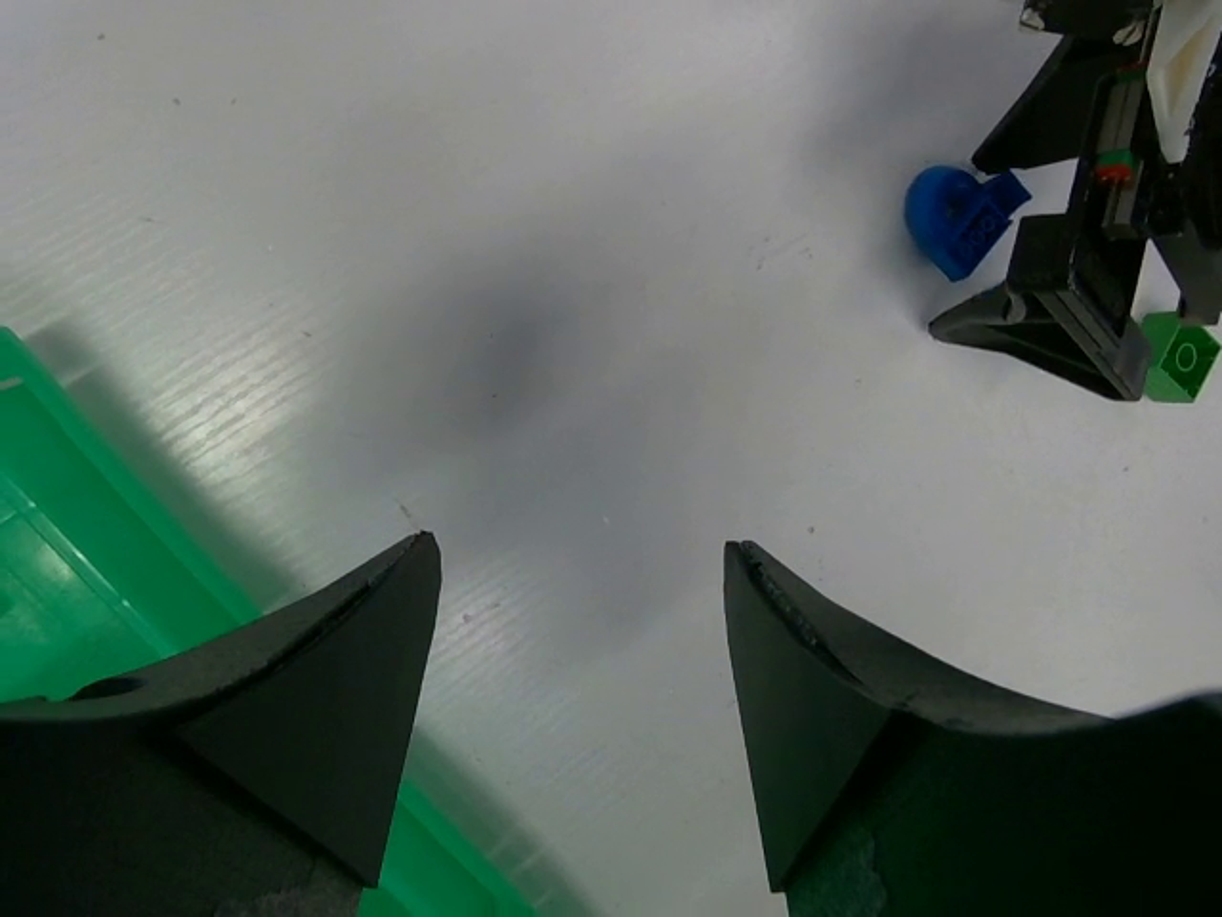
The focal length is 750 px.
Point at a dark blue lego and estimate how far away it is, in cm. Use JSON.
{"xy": [957, 214], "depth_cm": 30.1}
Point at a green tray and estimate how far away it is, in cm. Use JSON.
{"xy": [107, 591], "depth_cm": 19.1}
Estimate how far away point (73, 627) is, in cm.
22.5
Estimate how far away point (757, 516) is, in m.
0.303
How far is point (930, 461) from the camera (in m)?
0.328
